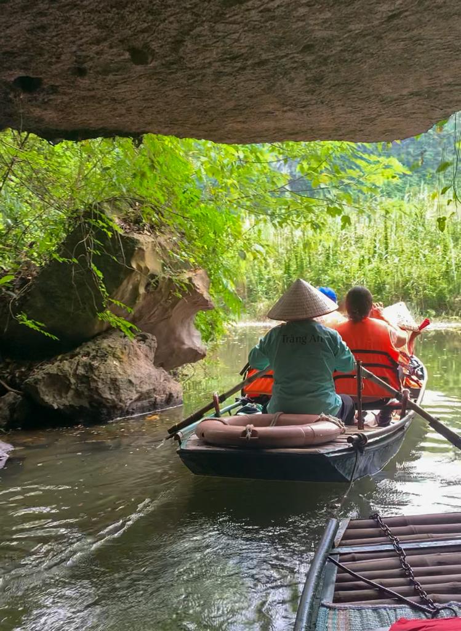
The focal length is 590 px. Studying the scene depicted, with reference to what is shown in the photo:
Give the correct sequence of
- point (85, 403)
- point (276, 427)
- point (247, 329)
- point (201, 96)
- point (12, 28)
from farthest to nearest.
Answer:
1. point (247, 329)
2. point (85, 403)
3. point (276, 427)
4. point (201, 96)
5. point (12, 28)

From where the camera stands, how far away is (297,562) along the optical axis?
11.7ft

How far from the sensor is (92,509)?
4465 mm

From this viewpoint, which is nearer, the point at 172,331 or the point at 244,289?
the point at 172,331

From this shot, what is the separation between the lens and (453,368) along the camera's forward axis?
10258 millimetres

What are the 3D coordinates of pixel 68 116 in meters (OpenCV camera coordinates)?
(-0.97, -1.18, 3.53)

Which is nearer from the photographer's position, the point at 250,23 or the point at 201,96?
the point at 250,23

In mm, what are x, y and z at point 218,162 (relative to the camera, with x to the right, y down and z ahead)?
(-145, -1795, 6988)

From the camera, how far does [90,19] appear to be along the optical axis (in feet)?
7.76

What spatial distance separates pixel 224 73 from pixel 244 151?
162 inches

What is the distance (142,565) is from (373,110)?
302cm

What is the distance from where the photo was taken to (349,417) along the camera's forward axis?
5.33m

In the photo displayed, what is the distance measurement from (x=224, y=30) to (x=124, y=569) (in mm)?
2925

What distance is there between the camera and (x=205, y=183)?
782 centimetres

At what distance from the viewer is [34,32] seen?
245cm

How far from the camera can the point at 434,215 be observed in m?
18.8

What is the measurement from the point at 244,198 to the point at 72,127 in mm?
3585

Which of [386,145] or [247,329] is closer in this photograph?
[386,145]

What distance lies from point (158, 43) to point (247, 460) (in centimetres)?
278

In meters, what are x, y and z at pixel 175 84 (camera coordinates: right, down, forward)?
(-0.28, -1.17, 3.01)

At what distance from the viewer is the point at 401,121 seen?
3654mm

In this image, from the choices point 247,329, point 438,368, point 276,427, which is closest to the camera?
point 276,427

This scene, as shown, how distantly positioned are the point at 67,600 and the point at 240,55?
2.88 meters
